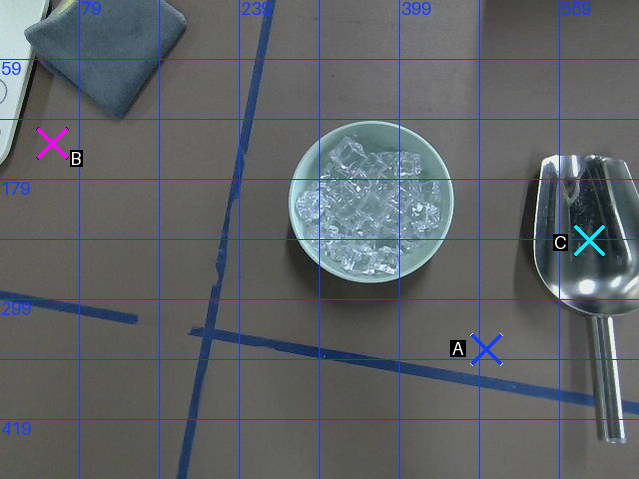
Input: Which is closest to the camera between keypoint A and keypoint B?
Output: keypoint A
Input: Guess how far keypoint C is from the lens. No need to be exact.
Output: around 393mm
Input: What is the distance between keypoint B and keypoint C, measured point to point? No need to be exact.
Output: around 524mm
